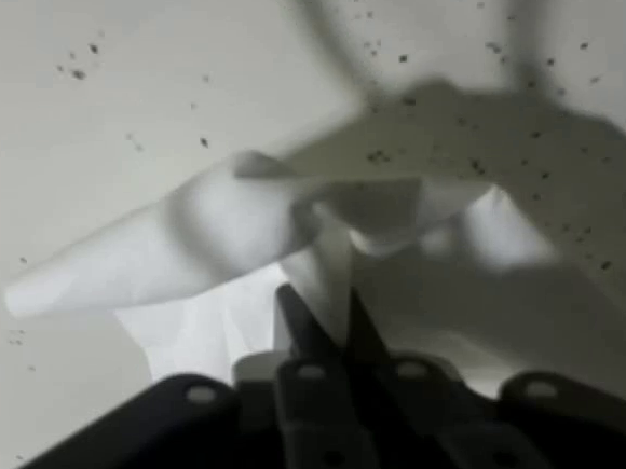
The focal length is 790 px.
how far away is the spot at pixel [75, 251] from the camera in this shot
I'd say 16.5 cm.

how far away is the spot at pixel [91, 382] from the camera in this shot
I'd say 24.2 cm.

how far away is the spot at pixel [284, 96] from the camera in this shot
I'd say 18.7 cm.

how far away is the spot at pixel [553, 202] from the camera in this shot
I'd say 21.3 cm.

